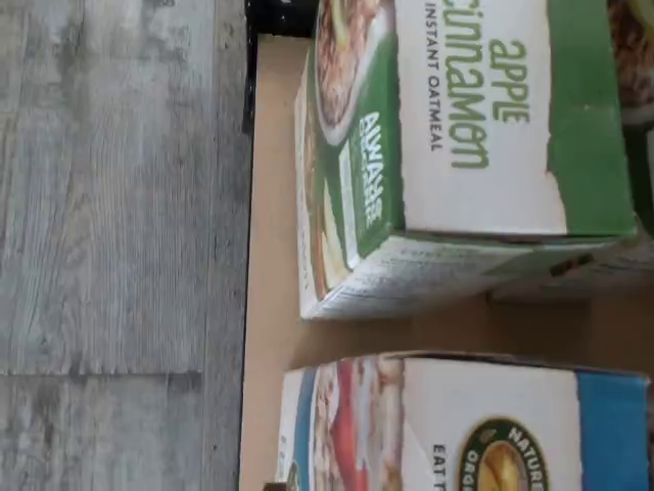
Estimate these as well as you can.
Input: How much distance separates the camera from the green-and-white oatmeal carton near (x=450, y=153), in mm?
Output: 152 millimeters or so.
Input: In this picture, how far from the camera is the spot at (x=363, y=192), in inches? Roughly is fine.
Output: Maybe 7 inches.
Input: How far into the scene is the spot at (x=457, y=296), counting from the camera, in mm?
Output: It's about 256 millimeters away.
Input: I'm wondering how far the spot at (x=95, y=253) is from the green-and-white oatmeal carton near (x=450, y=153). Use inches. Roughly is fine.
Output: About 13 inches apart.
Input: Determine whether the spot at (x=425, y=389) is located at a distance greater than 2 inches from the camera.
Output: yes
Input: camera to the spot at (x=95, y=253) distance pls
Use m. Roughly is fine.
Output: About 0.41 meters.
